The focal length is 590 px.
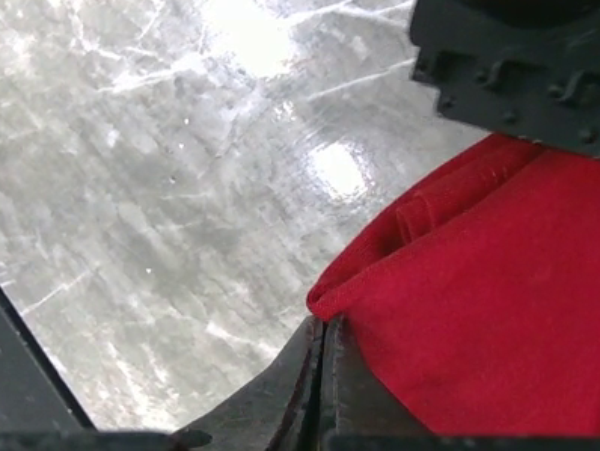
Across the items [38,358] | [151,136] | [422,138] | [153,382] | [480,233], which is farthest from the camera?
[38,358]

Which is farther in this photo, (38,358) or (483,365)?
(38,358)

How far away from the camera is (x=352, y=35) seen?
0.752 feet

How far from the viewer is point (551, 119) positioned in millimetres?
124

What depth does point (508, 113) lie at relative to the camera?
0.13 meters

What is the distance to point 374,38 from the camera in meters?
0.23

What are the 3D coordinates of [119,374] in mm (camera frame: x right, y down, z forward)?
(-88, 74, 295)

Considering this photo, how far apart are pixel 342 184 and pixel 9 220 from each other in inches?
6.77

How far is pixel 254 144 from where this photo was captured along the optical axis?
0.25 metres

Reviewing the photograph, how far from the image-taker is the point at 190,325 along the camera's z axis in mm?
276

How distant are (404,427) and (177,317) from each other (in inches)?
8.32

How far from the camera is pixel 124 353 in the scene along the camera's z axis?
292mm

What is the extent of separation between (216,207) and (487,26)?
15.6cm

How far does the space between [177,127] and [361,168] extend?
0.08 m

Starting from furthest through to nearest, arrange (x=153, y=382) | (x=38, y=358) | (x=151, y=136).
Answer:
(x=38, y=358) > (x=153, y=382) > (x=151, y=136)

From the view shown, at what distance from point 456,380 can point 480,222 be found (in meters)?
0.05

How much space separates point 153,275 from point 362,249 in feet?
0.50

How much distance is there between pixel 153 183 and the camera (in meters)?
0.27

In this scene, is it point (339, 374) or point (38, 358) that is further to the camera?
point (38, 358)

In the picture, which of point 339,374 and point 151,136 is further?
point 151,136

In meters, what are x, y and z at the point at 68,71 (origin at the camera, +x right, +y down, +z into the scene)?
(-0.103, -0.068, 0.276)

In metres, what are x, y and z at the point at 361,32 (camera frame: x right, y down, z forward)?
(0.023, -0.073, 0.228)

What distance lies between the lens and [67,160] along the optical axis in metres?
0.28
